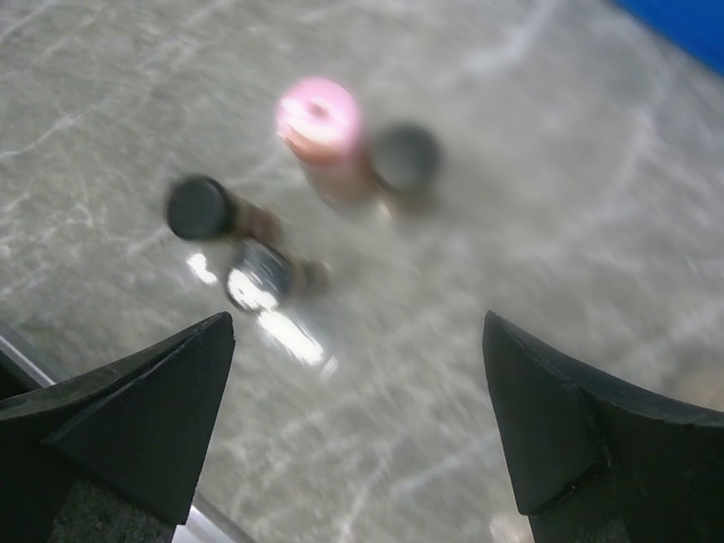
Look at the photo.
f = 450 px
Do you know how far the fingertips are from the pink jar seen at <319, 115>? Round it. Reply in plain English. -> Measured at the fingertips, my distance to the pink jar seen at <319, 115> is 15 centimeters.
